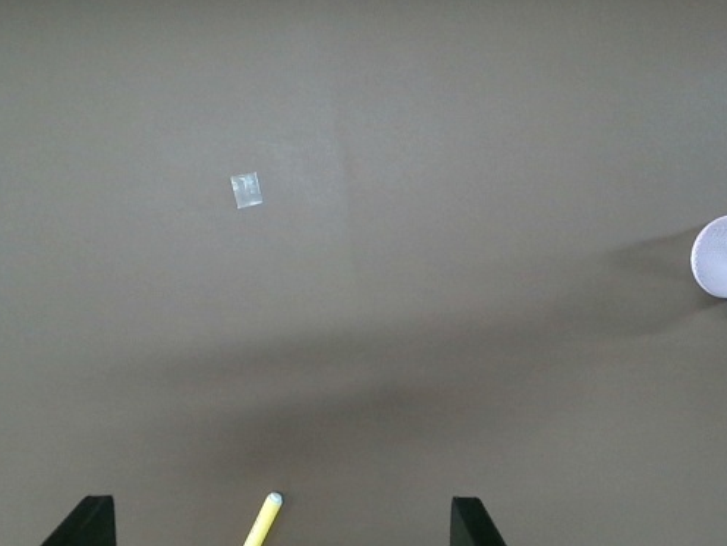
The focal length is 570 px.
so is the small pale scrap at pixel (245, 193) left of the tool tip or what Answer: Yep.
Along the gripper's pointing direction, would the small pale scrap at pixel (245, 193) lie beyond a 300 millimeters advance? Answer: Yep.
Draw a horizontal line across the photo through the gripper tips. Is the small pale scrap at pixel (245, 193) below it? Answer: Nope.
